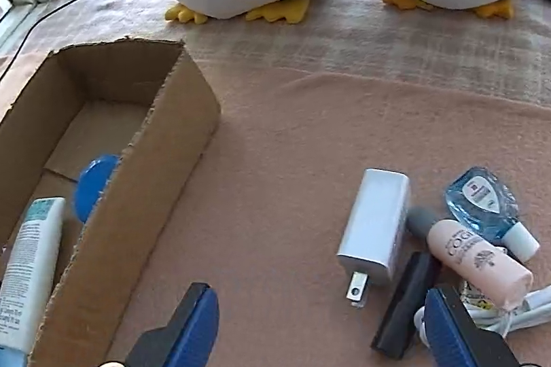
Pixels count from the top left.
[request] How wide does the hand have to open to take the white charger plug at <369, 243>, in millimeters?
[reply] The span of the white charger plug at <369, 243> from edge to edge is 25mm.
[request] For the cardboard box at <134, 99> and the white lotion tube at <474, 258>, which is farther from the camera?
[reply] Ranking the cardboard box at <134, 99> and the white lotion tube at <474, 258> by depth, the farther comes out as the cardboard box.
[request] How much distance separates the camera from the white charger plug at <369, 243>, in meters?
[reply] The white charger plug at <369, 243> sits 0.183m from the camera.
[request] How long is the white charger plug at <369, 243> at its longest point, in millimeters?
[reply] Along its longest axis, the white charger plug at <369, 243> measures 65mm.
